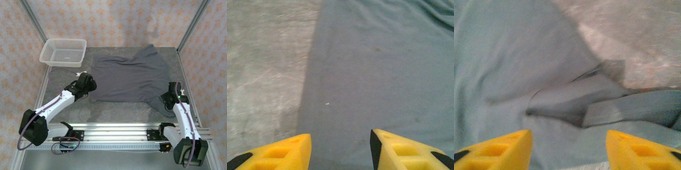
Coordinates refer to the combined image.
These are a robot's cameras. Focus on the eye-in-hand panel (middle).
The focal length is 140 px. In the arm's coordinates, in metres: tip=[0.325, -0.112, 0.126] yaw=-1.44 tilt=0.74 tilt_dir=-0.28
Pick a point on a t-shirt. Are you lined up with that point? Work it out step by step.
T-shirt: at (379, 71)
Spot straight below the gripper: (314, 125)
Offset right in the picture ≈ 0.114 m
Offset up in the picture ≈ 0.092 m
Picture right, in the arm's axes = (cos(yaw), sin(yaw)) = (cos(-1.44), sin(-1.44)) = (0.130, -0.991)
Picture up, in the arm's axes = (-sin(yaw), cos(yaw)) = (0.991, 0.130)
Move = offset right × picture right + offset up × picture up = 0.114 × (0.130, -0.991) + 0.092 × (0.991, 0.130) = (0.106, -0.101) m
Goal = tip + move = (0.325, -0.112) + (0.106, -0.101) = (0.431, -0.213) m
Distance to move = √(0.106² + (-0.101)²) = 0.146 m
Lined up (within 0.02 m)? 0.146 ≥ 0.02, so no
